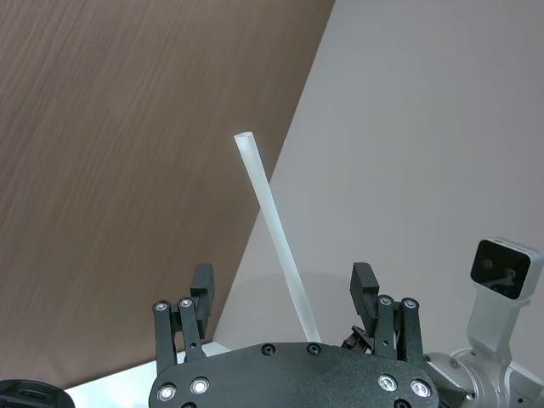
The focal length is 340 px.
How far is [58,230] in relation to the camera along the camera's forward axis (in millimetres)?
365

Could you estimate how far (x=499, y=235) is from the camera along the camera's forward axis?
0.642 m

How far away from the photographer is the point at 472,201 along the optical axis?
672 mm

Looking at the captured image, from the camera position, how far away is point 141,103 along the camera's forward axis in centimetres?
41.6

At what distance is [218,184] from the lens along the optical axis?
0.631 metres

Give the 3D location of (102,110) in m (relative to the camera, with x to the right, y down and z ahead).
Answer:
(-0.188, -0.107, 0.369)

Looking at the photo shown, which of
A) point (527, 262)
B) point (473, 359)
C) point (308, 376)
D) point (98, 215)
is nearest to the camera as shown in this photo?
point (308, 376)

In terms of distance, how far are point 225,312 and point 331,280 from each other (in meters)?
0.274

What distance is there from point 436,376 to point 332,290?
0.467m

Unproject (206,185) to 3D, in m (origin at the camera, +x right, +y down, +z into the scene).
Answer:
(-0.115, -0.036, 0.601)

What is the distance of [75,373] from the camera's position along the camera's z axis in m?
0.448

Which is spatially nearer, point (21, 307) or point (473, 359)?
point (473, 359)

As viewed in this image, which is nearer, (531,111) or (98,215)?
(98,215)

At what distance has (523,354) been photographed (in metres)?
0.585

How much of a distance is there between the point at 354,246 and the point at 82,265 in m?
0.543

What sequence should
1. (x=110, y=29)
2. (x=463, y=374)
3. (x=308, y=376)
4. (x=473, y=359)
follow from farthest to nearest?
(x=110, y=29)
(x=473, y=359)
(x=463, y=374)
(x=308, y=376)

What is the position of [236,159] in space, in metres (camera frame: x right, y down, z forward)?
(-0.069, -0.092, 0.665)

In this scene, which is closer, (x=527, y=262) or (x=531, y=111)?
(x=527, y=262)

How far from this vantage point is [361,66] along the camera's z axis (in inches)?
31.55

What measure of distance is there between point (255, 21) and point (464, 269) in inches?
24.21

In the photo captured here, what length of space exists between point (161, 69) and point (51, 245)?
0.250 metres

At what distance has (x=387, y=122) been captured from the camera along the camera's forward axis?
76.0cm

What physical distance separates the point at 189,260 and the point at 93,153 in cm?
30.1
